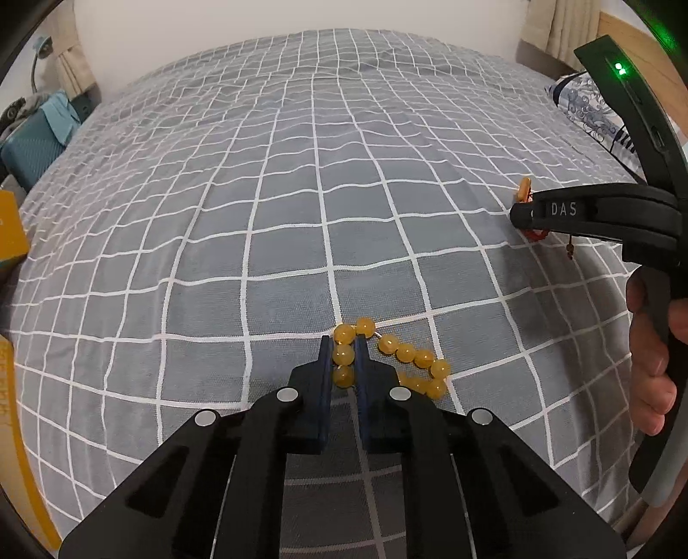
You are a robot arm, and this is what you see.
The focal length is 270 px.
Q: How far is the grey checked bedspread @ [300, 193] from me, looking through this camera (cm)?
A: about 18.7 cm
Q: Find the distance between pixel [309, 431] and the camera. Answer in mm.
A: about 62 mm
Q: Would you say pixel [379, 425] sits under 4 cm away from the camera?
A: no
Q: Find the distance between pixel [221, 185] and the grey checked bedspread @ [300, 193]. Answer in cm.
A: about 7.8 cm
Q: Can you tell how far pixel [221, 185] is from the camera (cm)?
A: about 20.2 cm
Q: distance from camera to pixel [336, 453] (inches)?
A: about 3.8 in
